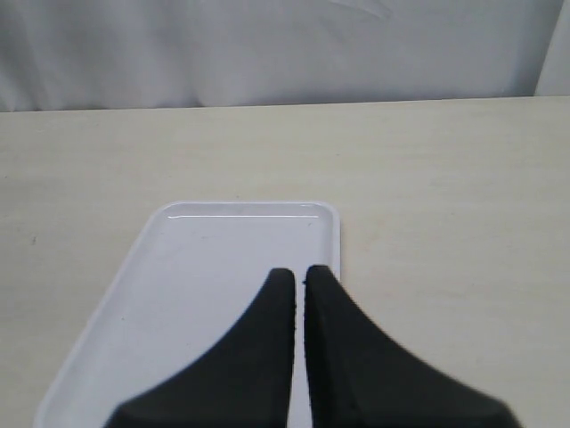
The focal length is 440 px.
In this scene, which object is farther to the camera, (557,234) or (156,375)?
(557,234)

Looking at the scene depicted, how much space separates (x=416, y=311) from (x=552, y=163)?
277mm

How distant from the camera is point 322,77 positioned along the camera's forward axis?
2.148 ft

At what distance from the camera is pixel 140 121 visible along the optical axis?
2.198 feet

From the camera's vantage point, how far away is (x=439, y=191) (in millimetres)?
462

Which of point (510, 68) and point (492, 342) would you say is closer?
point (492, 342)

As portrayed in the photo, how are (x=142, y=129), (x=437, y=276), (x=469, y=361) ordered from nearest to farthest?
(x=469, y=361)
(x=437, y=276)
(x=142, y=129)

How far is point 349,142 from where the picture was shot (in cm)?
56.4

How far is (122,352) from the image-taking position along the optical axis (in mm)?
331

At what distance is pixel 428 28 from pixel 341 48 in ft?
0.39

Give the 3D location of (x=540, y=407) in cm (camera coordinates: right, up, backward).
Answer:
(15.8, -13.0, -27.3)

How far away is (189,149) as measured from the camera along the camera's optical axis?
0.58 meters

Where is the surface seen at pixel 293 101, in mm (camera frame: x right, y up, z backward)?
(15, 149, -684)

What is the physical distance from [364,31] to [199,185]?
317 millimetres

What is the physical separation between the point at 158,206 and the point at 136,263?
0.09 meters

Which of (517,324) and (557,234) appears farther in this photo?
(557,234)

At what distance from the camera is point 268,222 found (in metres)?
0.44

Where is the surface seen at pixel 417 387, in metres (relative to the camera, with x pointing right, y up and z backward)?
(0.018, -0.026, -0.061)

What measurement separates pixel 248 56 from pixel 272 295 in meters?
0.60

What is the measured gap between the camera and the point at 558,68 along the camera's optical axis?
60.4 centimetres

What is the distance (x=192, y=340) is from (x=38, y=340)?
0.395 feet

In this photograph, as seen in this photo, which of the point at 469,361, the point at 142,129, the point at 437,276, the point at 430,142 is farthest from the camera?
the point at 142,129

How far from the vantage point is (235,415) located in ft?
0.17
